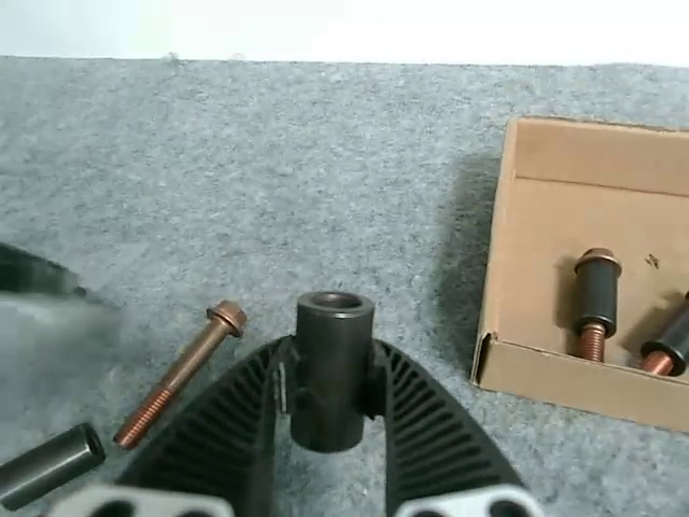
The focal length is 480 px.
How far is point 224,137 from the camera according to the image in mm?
357

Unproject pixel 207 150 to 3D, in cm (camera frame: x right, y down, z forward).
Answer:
(-10.7, -7.7, 34.7)

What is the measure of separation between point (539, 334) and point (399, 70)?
0.276 metres

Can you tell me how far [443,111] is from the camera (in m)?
0.366

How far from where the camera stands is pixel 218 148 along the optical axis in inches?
13.66

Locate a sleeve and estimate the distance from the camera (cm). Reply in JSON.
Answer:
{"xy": [332, 372], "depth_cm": 11.0}

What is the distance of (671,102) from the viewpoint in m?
0.360

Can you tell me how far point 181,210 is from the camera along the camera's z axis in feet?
0.987

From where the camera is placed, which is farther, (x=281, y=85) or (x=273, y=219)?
(x=281, y=85)

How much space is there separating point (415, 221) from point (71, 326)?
0.189 metres

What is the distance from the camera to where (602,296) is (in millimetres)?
218

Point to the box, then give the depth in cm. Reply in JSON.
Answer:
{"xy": [538, 151], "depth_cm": 28.7}

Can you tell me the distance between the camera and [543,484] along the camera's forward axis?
181mm

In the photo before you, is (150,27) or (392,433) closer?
(392,433)

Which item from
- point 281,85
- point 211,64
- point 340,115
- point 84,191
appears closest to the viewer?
point 84,191

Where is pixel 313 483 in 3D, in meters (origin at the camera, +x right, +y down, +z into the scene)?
(-0.016, 0.085, 0.185)

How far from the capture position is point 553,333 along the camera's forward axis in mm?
225

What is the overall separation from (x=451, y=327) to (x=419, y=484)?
0.515ft

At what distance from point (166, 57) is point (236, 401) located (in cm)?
44.5
